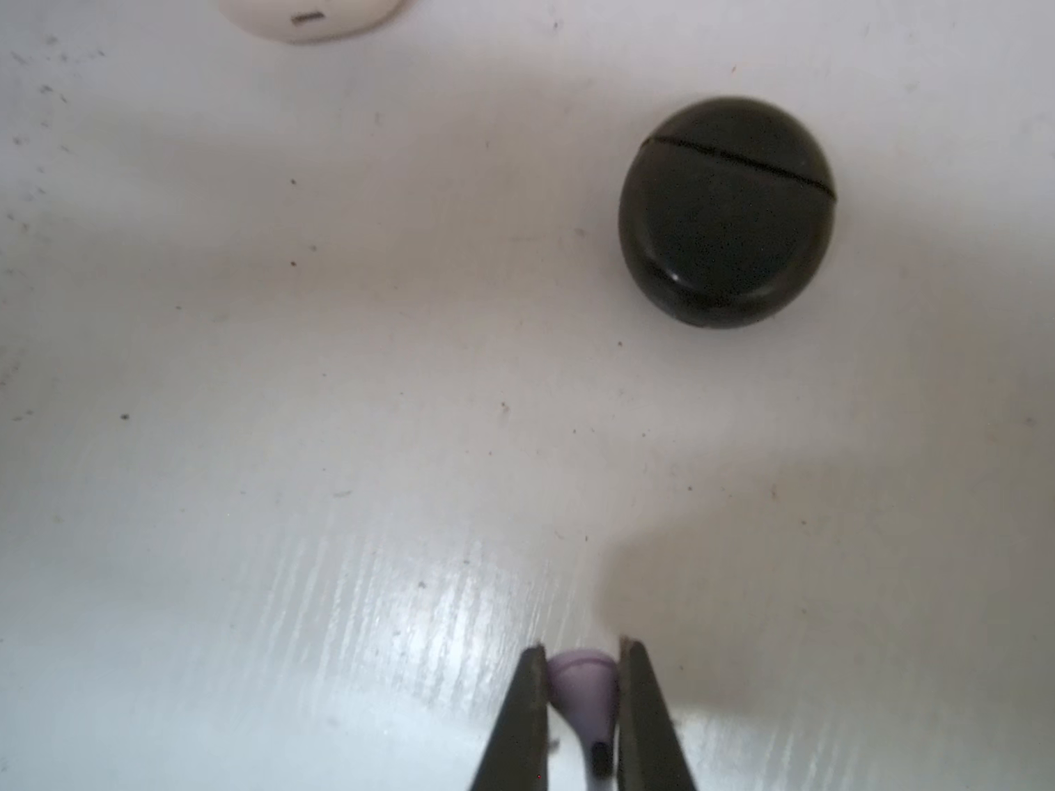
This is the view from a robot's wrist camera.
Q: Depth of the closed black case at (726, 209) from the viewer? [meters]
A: 0.105 m.
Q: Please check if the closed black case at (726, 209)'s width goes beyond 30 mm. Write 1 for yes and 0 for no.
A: 1
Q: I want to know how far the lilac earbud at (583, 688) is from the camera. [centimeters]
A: Its depth is about 9.5 cm.
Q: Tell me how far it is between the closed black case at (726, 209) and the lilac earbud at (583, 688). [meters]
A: About 0.100 m.
